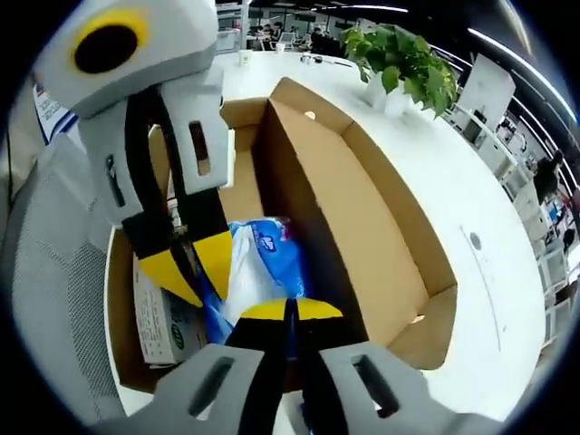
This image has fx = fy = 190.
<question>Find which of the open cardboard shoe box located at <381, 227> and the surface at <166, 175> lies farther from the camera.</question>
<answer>The surface at <166, 175></answer>
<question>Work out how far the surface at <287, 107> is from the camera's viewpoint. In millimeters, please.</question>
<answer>236 millimeters</answer>
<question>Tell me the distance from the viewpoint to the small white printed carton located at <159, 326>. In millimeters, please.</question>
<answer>89 millimeters</answer>
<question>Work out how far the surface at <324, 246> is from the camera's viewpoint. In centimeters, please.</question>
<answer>12.2 centimeters</answer>
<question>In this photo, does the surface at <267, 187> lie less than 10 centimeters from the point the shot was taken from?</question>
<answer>No</answer>
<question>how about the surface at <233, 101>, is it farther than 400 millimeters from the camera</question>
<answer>No</answer>
